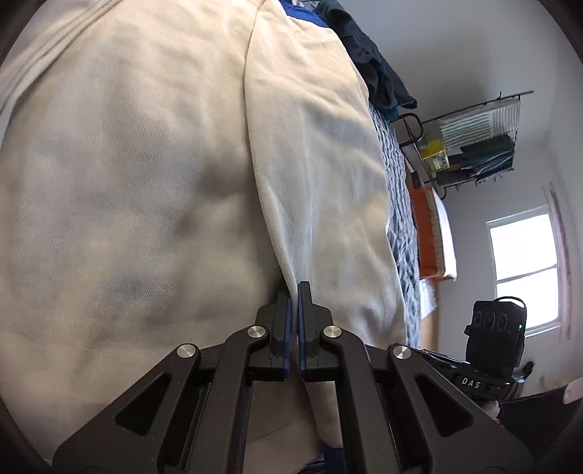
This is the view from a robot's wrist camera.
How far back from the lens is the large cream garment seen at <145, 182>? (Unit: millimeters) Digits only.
77
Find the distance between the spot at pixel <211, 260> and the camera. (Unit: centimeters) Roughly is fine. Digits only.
10
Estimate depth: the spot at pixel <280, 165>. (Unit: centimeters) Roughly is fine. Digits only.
13
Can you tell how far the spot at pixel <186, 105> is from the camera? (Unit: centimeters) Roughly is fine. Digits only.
9
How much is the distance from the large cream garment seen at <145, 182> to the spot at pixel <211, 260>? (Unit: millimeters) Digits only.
46
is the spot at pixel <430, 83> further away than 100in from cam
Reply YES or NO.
NO
